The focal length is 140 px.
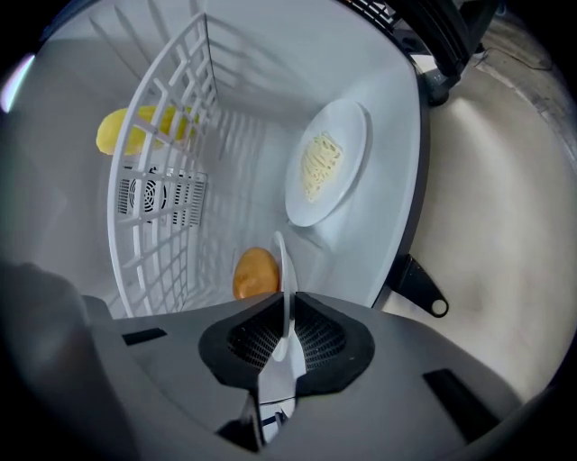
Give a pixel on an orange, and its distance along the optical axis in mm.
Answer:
(255, 270), 141 mm

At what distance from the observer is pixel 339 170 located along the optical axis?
0.104 metres

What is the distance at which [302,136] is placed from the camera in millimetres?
176

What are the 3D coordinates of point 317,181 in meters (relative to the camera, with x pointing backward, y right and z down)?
(-0.130, 0.028, -0.047)

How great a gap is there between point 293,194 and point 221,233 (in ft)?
0.476

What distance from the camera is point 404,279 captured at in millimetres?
79

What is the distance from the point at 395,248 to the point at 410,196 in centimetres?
3.4

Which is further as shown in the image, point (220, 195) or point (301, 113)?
point (220, 195)

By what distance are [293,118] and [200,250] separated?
27.1cm

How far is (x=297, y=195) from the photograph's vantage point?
0.536 feet

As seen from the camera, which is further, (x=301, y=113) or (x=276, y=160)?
(x=276, y=160)

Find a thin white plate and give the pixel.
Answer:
(282, 261)

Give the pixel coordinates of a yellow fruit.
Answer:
[136,131]

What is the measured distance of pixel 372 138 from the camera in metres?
0.082

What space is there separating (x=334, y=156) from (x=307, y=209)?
0.058m

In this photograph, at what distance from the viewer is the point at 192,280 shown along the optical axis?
8.97 inches

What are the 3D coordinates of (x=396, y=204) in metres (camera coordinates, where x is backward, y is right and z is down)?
(-0.072, 0.067, -0.015)

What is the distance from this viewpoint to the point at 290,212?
175 mm

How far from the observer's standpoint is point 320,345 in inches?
2.82
